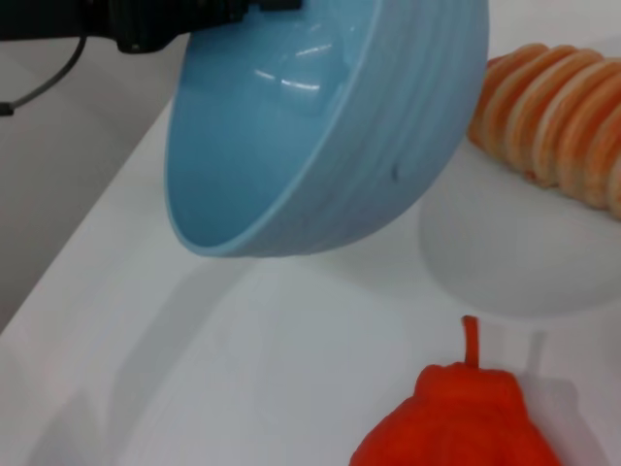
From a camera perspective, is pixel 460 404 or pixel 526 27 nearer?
pixel 460 404

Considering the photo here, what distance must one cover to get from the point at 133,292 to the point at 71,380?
3.40 inches

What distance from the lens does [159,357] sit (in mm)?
428

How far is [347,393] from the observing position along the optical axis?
29.7 cm

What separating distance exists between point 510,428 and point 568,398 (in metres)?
0.031

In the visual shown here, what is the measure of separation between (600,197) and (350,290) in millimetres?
142

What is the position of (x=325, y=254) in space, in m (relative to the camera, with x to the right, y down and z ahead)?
(0.005, 0.013, 0.371)

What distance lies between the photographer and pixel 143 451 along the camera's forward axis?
379 mm

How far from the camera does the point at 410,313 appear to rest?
0.300m

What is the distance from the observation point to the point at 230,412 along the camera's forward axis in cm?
34.7

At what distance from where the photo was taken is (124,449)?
1.294 ft

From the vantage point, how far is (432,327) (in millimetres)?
286

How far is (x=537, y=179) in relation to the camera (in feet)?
0.915

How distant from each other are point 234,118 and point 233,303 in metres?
0.148

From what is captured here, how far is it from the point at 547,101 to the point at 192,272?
30.0cm

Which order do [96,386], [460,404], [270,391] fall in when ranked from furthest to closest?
[96,386], [270,391], [460,404]

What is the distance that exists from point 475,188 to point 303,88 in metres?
0.107

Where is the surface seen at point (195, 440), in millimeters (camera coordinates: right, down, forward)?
(-72, 123, 353)

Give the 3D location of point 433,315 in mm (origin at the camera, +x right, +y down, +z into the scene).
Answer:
(57, 40, 291)

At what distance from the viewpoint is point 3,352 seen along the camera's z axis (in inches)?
24.56

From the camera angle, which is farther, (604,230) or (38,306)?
(38,306)

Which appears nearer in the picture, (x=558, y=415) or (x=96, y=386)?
(x=558, y=415)

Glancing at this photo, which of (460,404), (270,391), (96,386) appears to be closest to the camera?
(460,404)
